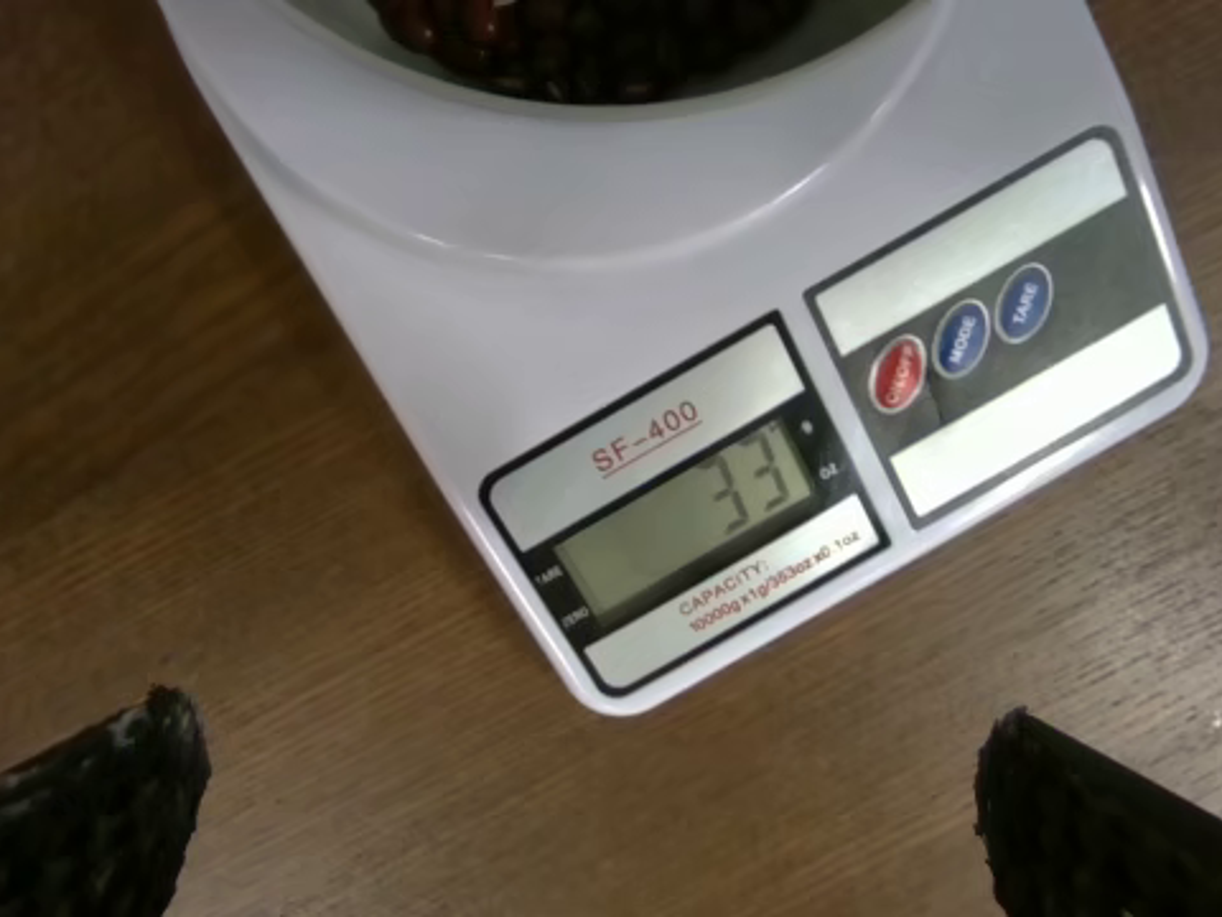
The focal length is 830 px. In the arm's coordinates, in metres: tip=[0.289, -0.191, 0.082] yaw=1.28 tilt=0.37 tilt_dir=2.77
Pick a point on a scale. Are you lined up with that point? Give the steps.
Scale: pixel (553, 281)
Going straight down, the gripper lands at: (590, 596)
Offset right in the image ≈ -0.007 m
Offset up in the image ≈ 0.062 m
Image right, in the arm's axes = (cos(yaw), sin(yaw)) = (cos(1.28), sin(1.28)) = (0.287, 0.958)
Image up, in the arm's axes = (-sin(yaw), cos(yaw)) = (-0.958, 0.287)
Move = offset right · image right + offset up · image up = -0.007 · (0.287, 0.958) + 0.062 · (-0.958, 0.287) = (-0.061, 0.011) m
Target = tip + move = (0.289, -0.191) + (-0.061, 0.011) = (0.228, -0.180) m
Distance to move = √((-0.061)² + 0.011²) = 0.062 m
Lined up (within 0.02 m)? 0.062 ≥ 0.02, so no
